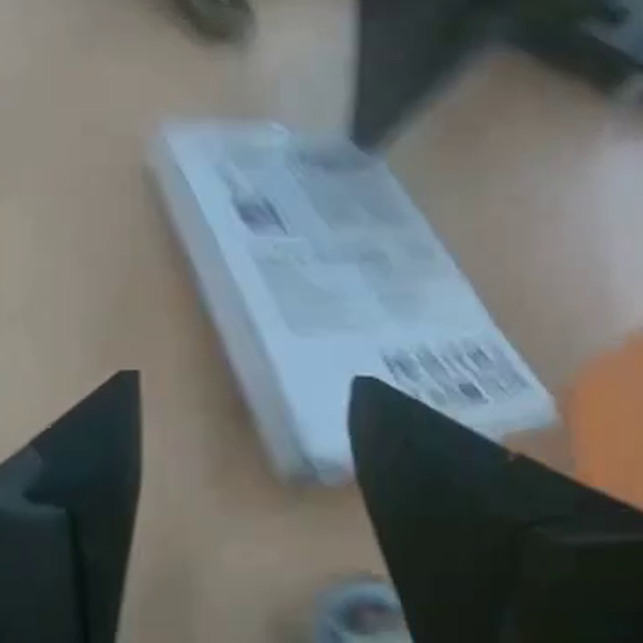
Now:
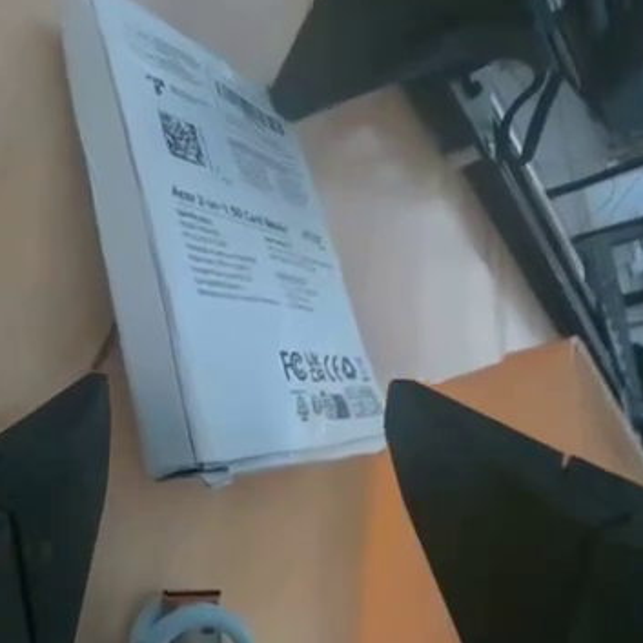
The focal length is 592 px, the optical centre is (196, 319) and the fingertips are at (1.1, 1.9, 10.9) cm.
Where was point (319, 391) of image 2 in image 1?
[440, 385]
